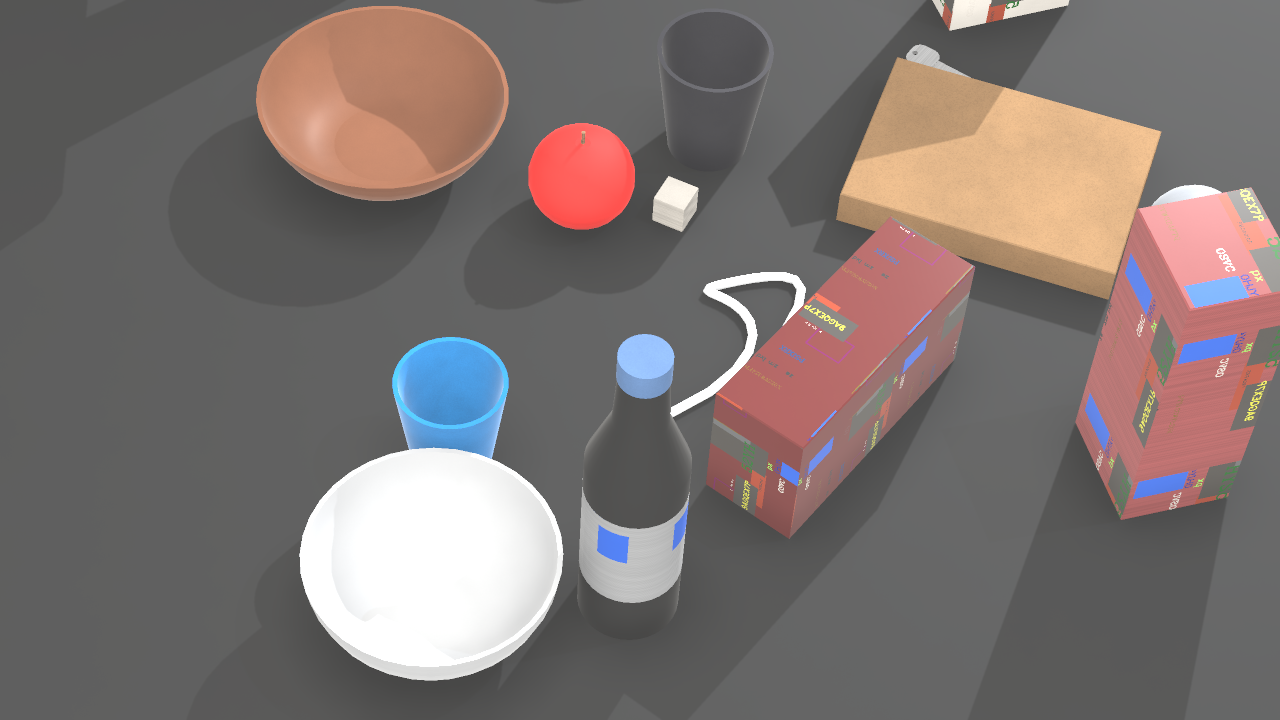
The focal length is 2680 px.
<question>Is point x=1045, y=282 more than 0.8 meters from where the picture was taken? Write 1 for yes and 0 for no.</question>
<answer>1</answer>
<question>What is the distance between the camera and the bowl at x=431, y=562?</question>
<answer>approximately 1.59 meters</answer>
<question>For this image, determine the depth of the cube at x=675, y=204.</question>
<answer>approximately 1.75 meters</answer>
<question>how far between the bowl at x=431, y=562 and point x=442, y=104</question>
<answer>approximately 0.37 meters</answer>
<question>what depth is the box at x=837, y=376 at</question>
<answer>approximately 1.58 meters</answer>
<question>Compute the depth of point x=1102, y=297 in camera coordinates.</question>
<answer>approximately 1.75 meters</answer>
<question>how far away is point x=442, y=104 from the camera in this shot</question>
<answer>approximately 1.81 meters</answer>
